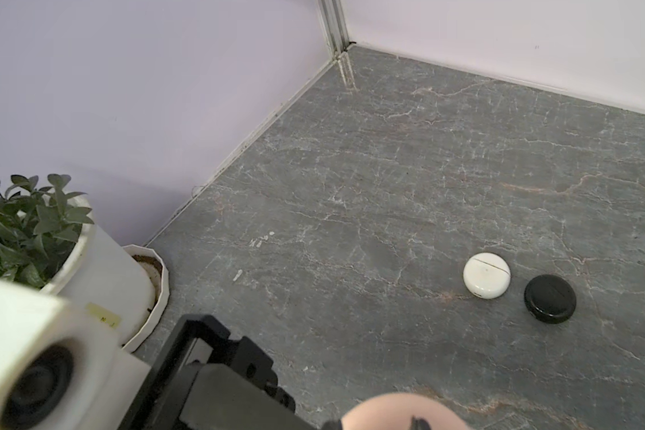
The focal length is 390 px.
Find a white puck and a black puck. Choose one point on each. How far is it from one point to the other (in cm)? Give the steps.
White puck: at (486, 275), depth ~ 42.1 cm
Black puck: at (547, 297), depth ~ 39.6 cm
Offset across the image ~ 5.8 cm
Depth offset = 42.1 - 39.6 = 2.5 cm
Straight-line distance = sqrt(offset across the image**2 + depth offset**2) = sqrt(5.8**2 + 2.5**2) = 6.3 cm
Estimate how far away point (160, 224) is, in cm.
62.6
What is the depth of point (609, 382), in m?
0.358
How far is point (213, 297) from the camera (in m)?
0.498
